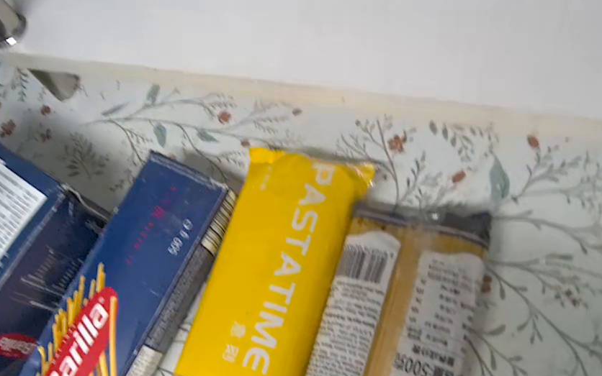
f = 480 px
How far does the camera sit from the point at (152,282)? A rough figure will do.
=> 29 cm
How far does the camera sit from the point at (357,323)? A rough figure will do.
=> 26 cm
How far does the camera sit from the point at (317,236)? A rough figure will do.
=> 29 cm
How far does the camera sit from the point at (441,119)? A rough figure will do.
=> 28 cm
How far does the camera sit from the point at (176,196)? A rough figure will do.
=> 32 cm
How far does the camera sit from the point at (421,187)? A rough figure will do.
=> 32 cm
